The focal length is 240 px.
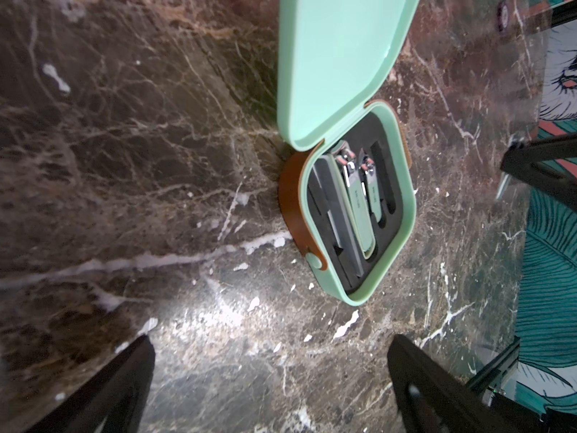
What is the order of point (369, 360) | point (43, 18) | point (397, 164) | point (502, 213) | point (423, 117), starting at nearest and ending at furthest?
point (43, 18), point (397, 164), point (369, 360), point (423, 117), point (502, 213)

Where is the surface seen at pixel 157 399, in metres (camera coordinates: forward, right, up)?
(0.109, -0.060, -0.079)

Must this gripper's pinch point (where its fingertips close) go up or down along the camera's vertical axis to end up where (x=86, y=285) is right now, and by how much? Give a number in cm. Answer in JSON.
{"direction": "up", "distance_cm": 2.3}

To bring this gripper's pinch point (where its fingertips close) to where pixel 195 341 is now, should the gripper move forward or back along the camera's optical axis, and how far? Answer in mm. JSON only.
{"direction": "forward", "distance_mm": 21}

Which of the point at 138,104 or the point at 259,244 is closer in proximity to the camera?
the point at 138,104

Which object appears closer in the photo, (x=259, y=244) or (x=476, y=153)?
(x=259, y=244)

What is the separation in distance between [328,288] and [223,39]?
14.5cm

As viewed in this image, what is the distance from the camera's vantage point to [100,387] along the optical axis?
0.066 m

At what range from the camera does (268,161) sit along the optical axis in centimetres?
13.6

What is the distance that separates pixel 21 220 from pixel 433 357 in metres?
0.386

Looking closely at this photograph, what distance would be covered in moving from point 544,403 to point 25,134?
0.942 meters

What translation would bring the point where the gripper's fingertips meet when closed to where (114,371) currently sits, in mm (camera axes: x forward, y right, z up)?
(-24, -46, 3)

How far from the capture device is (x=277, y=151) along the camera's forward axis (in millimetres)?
139

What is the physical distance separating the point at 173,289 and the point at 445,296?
32.8cm

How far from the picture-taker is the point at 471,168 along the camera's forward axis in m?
0.343

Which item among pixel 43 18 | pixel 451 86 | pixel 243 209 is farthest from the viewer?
pixel 451 86

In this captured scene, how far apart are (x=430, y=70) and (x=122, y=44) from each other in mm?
269

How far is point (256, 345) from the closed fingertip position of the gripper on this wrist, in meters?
0.052

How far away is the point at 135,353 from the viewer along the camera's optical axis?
0.081 m

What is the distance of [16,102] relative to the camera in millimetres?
71

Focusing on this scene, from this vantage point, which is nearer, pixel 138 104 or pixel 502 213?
pixel 138 104

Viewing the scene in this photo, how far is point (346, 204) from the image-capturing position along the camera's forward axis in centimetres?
15.5

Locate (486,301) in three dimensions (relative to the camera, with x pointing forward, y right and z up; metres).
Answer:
(0.433, 0.324, -0.130)

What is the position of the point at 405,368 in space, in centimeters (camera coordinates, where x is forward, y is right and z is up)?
(9.0, 4.0, -5.0)

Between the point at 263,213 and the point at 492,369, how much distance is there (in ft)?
1.871

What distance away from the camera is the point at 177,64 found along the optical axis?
0.332 ft

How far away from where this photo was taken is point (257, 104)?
0.128 meters
